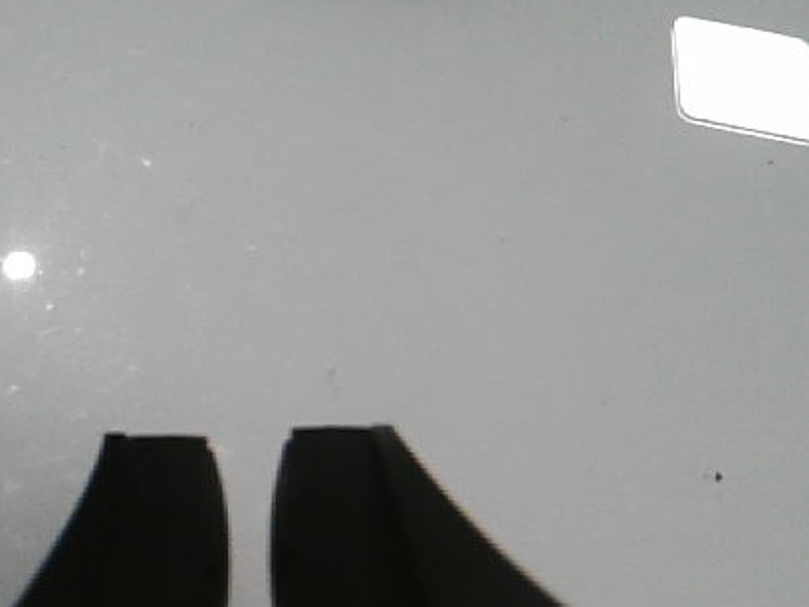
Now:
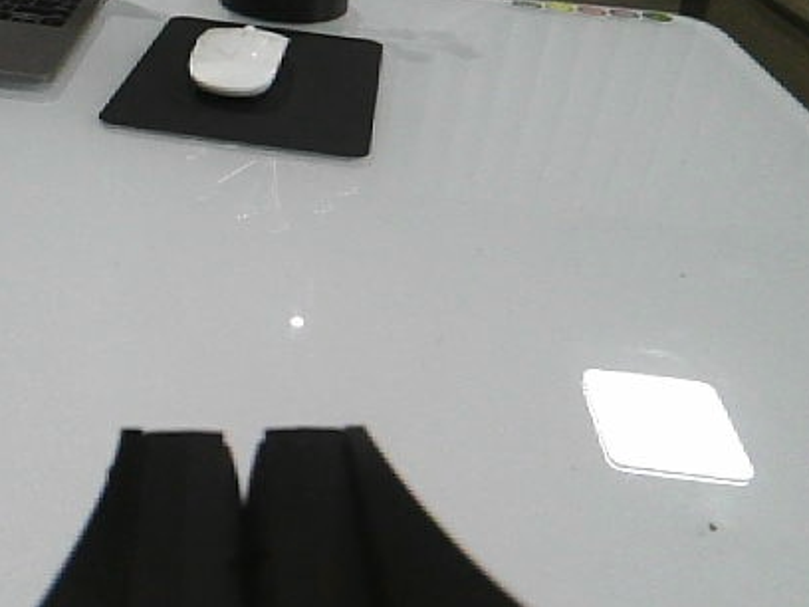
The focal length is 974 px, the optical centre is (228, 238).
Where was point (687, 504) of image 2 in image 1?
[709, 443]
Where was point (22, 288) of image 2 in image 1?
[101, 150]
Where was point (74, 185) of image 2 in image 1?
[152, 5]
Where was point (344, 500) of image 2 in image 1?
on the gripper
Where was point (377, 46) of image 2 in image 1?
out of view
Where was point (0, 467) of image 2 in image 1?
[85, 367]
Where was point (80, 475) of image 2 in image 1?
[155, 380]
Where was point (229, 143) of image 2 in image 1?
out of view
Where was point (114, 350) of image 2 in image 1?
[188, 234]
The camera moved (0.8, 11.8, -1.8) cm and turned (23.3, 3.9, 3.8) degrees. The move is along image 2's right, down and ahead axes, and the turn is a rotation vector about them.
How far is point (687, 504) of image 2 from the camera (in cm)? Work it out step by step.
In image 1: (709, 443)
Lens distortion: small
Corrected for the turn = (709, 443) rotated by (-23.3, -3.9, -3.8) degrees = (736, 868)
Disparity in y = 868 - 504 = 364 px
Pixels from centre = 868 - 238 = 630 px
Depth = (focal length · move down - pixels from centre · move ahead) / disparity = (974 · 11.8 - 630 · (-1.8)) / 364 = (11493.2 - (-1134)) / 364 = 12627.2 / 364 = 34.7 cm
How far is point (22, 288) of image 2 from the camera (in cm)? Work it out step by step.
In image 1: (101, 150)
Lens distortion: small
Corrected for the turn = (101, 150) rotated by (-23.3, -3.9, -3.8) degrees = (32, 570)
Disparity in y = 570 - 288 = 282 px
Pixels from centre = 570 - 238 = 332 px
Depth = (focal length · move down - pixels from centre · move ahead) / disparity = (974 · 11.8 - 332 · (-1.8)) / 282 = (11493.2 - (-597.6)) / 282 = 12090.8 / 282 = 42.9 cm
